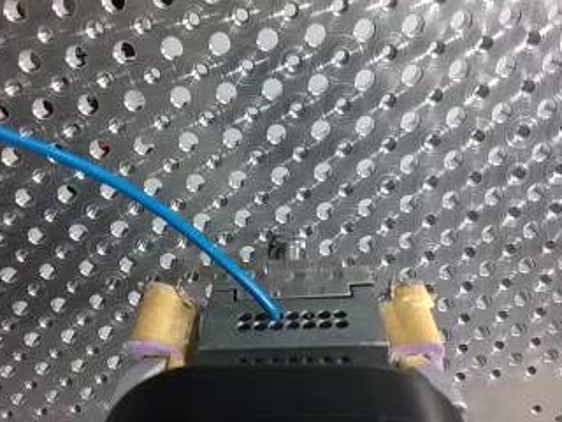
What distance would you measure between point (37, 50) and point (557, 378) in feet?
1.023

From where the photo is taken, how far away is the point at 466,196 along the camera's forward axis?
0.823 ft

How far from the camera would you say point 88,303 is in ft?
0.888

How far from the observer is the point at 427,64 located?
0.742 feet

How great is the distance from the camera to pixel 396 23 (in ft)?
0.719

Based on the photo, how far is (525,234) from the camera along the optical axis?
26.0 centimetres

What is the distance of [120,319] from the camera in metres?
0.276

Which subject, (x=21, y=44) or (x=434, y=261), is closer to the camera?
(x=21, y=44)

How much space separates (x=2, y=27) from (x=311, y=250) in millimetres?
165

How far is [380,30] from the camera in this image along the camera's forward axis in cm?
22.0

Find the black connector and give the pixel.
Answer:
(287, 319)

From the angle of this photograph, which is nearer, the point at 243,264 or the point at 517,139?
the point at 517,139

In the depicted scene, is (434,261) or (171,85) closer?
(171,85)

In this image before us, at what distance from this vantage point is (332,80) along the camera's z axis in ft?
0.747

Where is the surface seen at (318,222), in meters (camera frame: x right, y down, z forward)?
(0.018, 0.006, 0.255)

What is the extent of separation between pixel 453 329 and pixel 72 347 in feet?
0.669

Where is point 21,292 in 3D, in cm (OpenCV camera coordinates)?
(-13.1, 4.1, 26.7)

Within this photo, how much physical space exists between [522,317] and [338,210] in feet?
0.389
